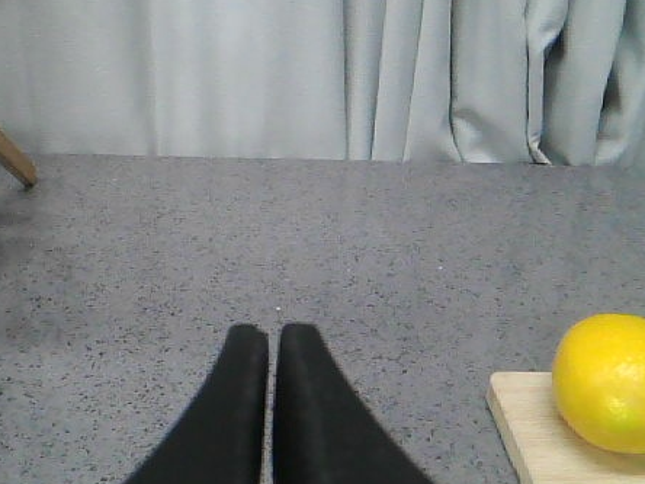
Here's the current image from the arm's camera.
1. What's the left-right separation from the fingertips to the lemon? Roughly is fine. Reply in plain English.
The lateral move that lines the hand up with the lemon is 170 mm to the right.
2. Along the tool's pointing axis, how far past the tip is the lemon? Roughly is fine. Reply in plain English.
The approach depth from the fingertips to the lemon is about 189 mm.
